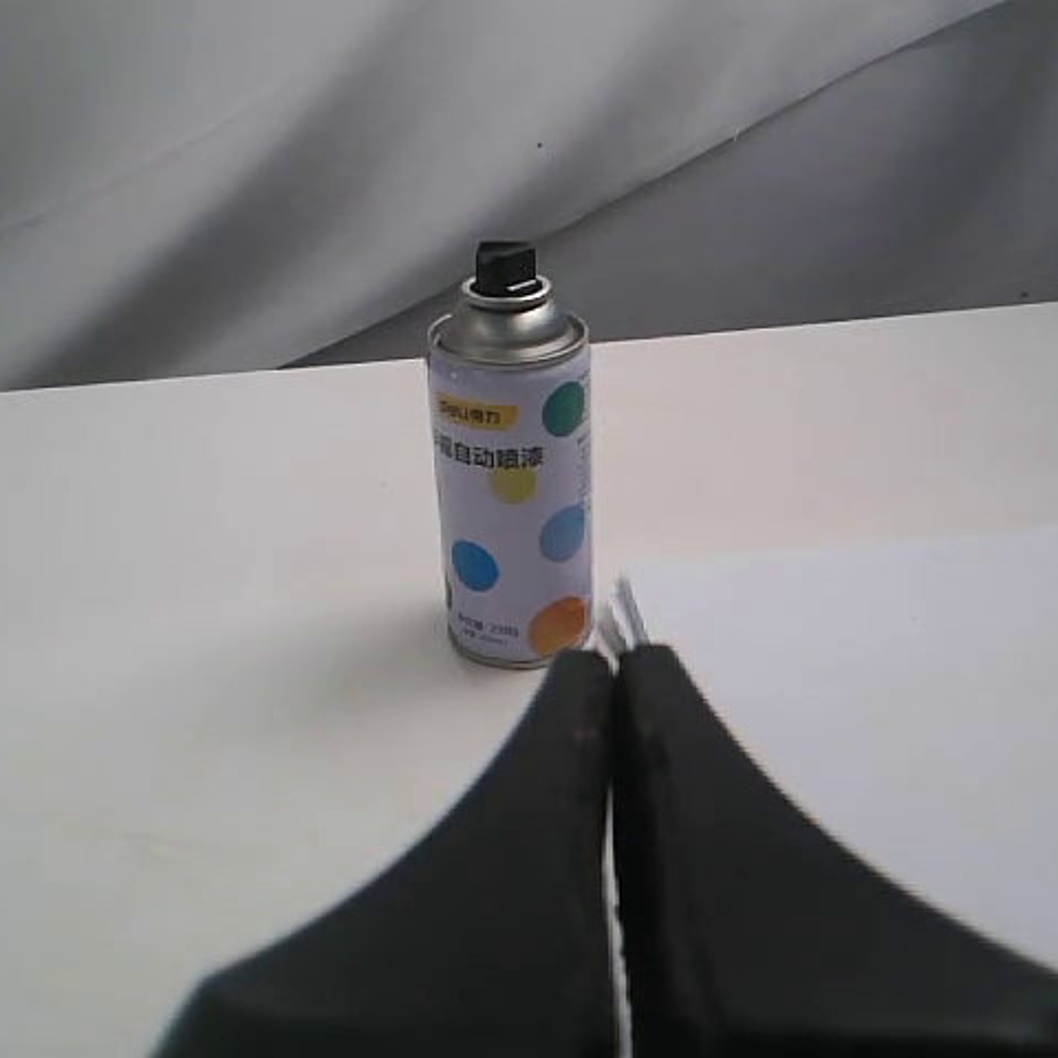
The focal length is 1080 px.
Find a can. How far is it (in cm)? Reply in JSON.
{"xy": [508, 358], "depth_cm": 36.5}
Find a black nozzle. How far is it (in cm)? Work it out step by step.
Pixel: (503, 263)
Opposite edges: (477, 268), (534, 268)
Span in the image = 534 - 477 = 57 px
Actual span ≈ 2.0 cm
Depth = focal length × actual span / span in the image = 1080 × 2.0 / 57 = 37.9 cm
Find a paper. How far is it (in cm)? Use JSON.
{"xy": [1052, 726], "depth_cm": 38.9}
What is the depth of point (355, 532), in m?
0.514
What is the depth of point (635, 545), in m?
0.501
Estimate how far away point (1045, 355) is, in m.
0.694
